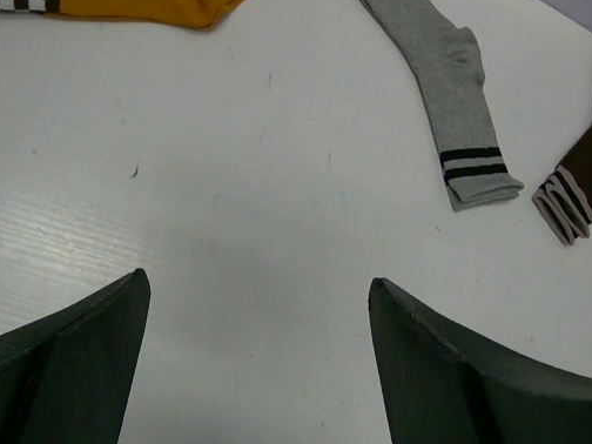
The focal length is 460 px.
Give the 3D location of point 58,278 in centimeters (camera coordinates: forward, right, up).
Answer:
(30.5, -16.2, -3.9)

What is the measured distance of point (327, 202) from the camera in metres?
0.399

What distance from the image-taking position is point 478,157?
467 mm

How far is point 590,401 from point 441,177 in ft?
1.403

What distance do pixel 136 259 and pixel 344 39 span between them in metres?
0.284

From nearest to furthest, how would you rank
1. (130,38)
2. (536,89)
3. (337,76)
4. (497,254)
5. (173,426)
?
(173,426) → (130,38) → (337,76) → (497,254) → (536,89)

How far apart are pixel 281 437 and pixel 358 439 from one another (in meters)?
0.067

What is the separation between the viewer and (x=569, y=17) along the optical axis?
1.941ft

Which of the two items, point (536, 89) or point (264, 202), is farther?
point (536, 89)

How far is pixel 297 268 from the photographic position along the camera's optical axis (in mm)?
376

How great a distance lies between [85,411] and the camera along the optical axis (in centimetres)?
9.9

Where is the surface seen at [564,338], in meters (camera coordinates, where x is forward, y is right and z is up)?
(0.473, 0.273, -0.119)

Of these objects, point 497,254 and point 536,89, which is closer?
point 497,254

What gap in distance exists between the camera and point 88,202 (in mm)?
324

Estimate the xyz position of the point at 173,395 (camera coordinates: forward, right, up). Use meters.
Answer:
(0.317, -0.087, -0.122)

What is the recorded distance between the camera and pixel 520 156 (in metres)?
0.503

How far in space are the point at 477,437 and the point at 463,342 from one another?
0.024 m

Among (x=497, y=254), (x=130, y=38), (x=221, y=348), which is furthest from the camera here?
(x=497, y=254)

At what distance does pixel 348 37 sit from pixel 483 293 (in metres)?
0.278

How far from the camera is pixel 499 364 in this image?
80 mm

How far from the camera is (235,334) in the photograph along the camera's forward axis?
344 millimetres

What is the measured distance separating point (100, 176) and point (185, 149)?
2.65 inches

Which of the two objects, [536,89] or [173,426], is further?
[536,89]
